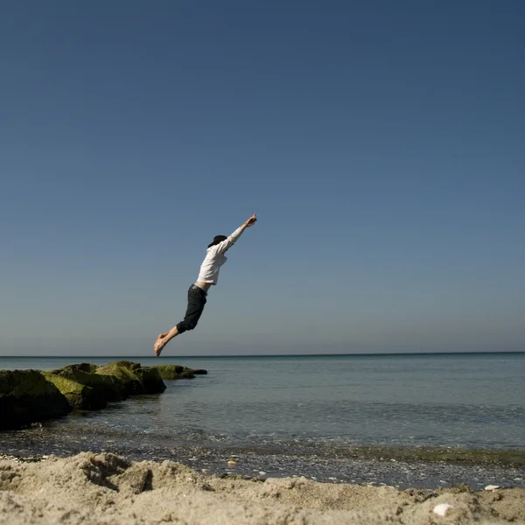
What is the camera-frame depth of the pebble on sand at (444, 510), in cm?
616.0
